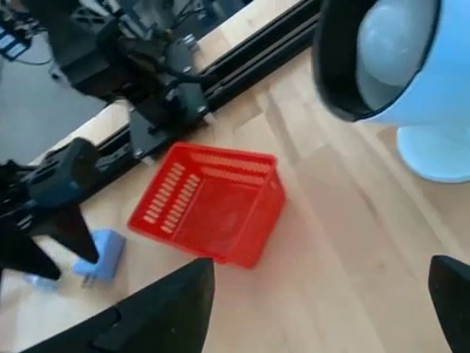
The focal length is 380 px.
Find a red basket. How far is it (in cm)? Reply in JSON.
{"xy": [206, 211], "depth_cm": 44.7}
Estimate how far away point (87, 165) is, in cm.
27.6
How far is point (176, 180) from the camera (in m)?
0.441
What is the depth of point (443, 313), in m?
0.098
